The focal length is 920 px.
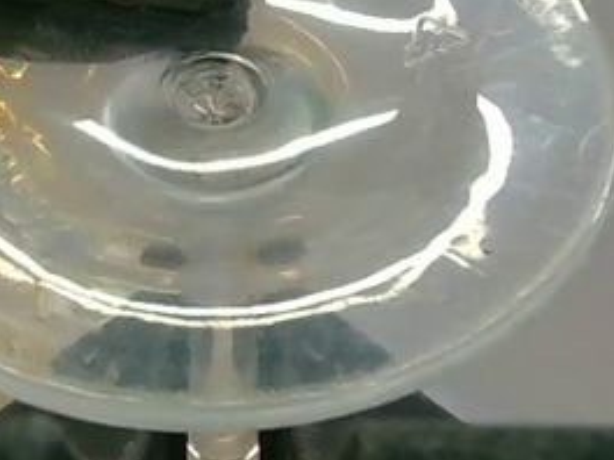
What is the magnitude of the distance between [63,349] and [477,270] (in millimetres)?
32

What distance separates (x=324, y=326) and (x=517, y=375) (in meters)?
0.717

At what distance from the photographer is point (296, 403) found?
6.9 cm

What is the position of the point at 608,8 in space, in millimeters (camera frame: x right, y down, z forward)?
(199, -147, 609)

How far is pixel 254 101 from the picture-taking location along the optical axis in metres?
0.081

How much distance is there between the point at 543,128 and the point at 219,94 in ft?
0.092

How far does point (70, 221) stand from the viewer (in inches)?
2.96

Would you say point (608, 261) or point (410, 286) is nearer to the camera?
point (410, 286)

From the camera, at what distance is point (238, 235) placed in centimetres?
7.5

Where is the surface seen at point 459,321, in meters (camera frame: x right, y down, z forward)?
(0.011, 0.007, 0.070)

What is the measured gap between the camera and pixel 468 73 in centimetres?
8.2

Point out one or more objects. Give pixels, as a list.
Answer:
- stem (219,451)

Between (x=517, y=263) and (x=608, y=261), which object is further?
(x=608, y=261)

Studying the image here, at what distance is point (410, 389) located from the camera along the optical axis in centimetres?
6.9

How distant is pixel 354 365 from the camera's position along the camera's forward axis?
7.0 centimetres

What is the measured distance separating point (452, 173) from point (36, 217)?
0.035 meters

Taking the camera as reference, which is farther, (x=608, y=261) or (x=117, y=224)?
(x=608, y=261)

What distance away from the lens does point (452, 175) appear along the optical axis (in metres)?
0.077
